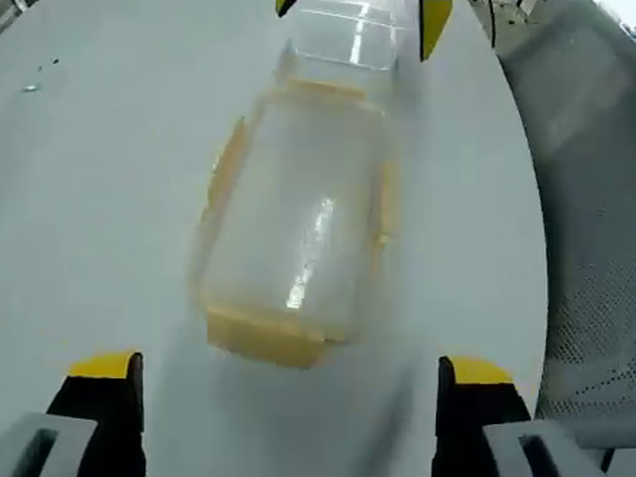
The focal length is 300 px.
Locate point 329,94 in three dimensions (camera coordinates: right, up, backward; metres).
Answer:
(0.011, 0.117, -0.229)

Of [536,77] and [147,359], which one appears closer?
[147,359]

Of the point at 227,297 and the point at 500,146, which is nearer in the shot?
the point at 227,297

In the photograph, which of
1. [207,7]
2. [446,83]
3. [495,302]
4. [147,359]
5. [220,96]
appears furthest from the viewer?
[207,7]

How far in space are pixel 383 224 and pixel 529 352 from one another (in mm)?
147

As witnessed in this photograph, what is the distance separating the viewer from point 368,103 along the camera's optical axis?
229mm

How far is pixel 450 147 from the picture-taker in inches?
8.70

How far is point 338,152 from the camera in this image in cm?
20.8

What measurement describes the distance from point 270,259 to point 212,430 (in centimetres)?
10.9

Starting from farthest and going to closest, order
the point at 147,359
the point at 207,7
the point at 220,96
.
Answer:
the point at 207,7, the point at 220,96, the point at 147,359

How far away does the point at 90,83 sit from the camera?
0.226m

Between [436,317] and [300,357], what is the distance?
0.280 feet

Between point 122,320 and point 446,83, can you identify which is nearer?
point 122,320

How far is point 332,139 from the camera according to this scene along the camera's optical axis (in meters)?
0.212

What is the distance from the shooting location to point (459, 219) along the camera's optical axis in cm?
19.8

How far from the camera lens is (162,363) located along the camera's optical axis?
14.8 centimetres

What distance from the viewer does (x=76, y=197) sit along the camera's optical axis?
0.587ft

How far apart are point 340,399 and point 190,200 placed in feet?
0.506

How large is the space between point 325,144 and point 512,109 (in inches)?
8.73

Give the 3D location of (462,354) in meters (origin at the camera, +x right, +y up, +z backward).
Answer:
(0.092, -0.074, -0.166)

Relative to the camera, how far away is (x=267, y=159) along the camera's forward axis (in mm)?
201

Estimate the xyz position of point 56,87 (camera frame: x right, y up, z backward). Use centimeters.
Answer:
(-31.2, 17.7, -22.5)

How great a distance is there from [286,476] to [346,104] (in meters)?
0.264
